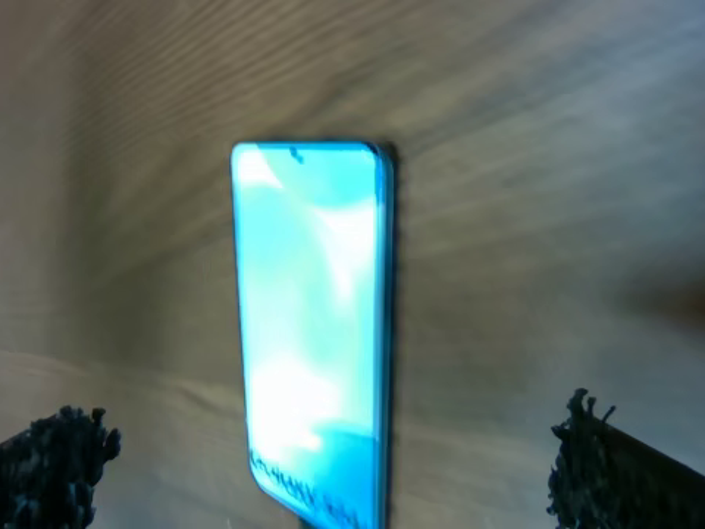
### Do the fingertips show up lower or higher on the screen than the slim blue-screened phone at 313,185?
lower

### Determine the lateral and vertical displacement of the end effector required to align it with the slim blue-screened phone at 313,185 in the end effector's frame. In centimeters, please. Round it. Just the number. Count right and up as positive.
(-1, 3)

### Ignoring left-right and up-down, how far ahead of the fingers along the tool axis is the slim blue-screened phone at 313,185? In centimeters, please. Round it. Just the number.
9

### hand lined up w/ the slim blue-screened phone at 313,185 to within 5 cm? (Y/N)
Y

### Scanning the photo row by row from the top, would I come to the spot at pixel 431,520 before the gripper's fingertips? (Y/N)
N

